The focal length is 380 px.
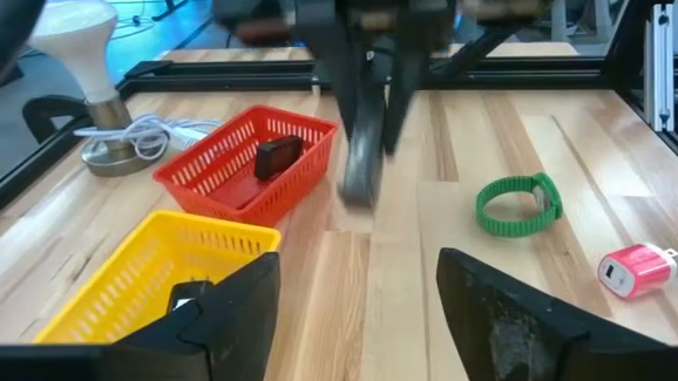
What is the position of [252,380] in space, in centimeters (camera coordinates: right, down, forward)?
(-1.8, 4.0, 7.8)

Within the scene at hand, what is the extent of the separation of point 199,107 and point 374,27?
41.3 centimetres

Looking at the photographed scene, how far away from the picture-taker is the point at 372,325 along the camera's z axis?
275 mm

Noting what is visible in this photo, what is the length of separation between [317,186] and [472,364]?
12.69 inches

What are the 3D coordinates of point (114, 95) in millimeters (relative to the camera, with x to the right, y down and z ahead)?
(-255, -108, 425)

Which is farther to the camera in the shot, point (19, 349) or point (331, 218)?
point (331, 218)

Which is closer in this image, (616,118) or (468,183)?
(468,183)

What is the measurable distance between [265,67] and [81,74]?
0.288 m

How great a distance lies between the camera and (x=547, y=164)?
41.1 cm

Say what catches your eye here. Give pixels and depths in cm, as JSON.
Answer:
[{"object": "red basket", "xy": [244, 163], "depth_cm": 43.0}]

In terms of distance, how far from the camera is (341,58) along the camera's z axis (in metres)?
0.206

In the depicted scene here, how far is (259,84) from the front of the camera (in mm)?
592

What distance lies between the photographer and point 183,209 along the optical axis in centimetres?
36.0

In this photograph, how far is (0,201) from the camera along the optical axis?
403mm

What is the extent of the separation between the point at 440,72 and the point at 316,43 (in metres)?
0.388

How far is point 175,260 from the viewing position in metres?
0.314

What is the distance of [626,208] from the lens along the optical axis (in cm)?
35.4

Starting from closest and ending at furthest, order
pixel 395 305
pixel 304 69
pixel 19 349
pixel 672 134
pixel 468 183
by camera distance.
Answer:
pixel 19 349 < pixel 395 305 < pixel 468 183 < pixel 672 134 < pixel 304 69
